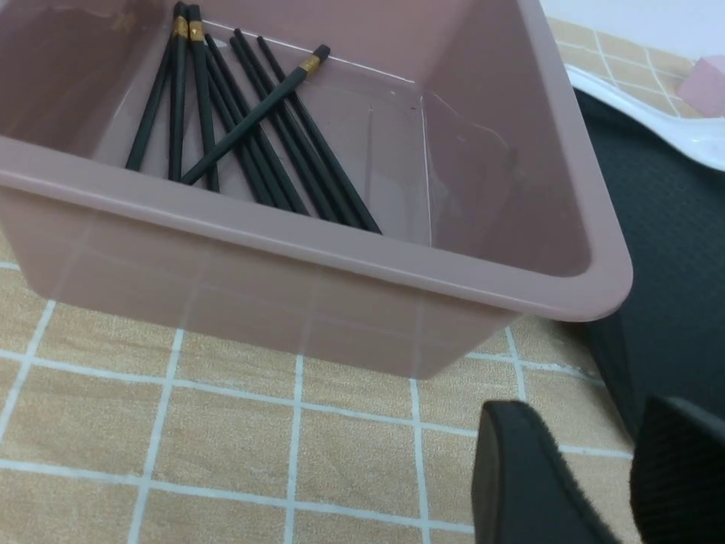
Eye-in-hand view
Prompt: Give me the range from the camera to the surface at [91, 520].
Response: Approx. 214 millimeters

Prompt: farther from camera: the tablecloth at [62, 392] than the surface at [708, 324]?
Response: Nope

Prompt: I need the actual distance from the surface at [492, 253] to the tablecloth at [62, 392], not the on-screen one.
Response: Approx. 182 millimeters

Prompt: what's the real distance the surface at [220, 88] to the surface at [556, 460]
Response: Approx. 338 millimeters

